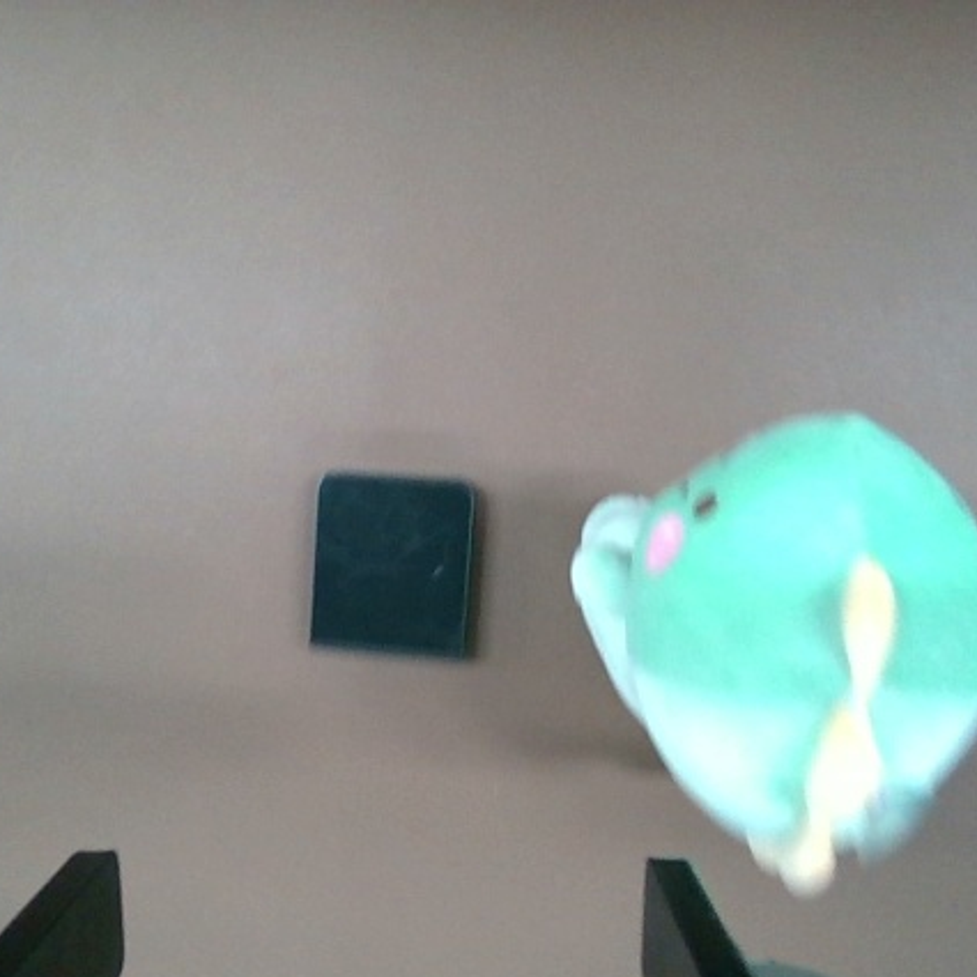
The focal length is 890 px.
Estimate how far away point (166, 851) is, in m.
0.44
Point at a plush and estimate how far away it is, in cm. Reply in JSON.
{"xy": [794, 610], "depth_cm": 22.5}
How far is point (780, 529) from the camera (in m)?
0.23
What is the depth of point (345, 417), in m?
0.41
